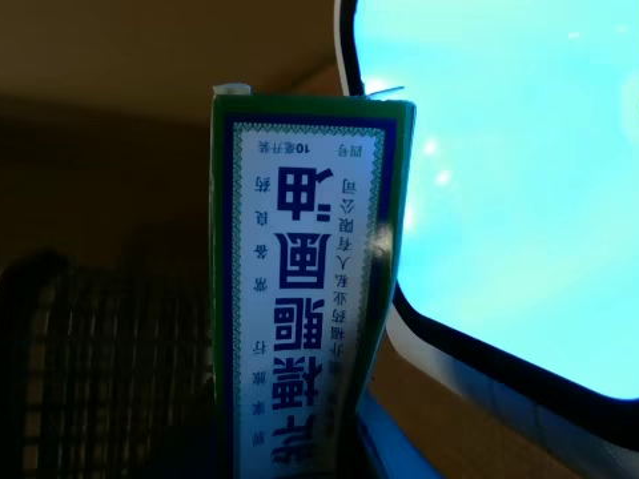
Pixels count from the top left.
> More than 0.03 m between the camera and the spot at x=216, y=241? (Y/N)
Y
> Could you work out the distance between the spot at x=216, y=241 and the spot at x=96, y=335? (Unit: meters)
about 0.464 m
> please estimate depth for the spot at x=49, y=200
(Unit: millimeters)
about 745 mm
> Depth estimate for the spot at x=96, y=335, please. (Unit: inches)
about 17.9 in
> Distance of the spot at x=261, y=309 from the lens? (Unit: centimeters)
about 6.7 cm
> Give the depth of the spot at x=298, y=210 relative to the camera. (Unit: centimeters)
about 6.4 cm
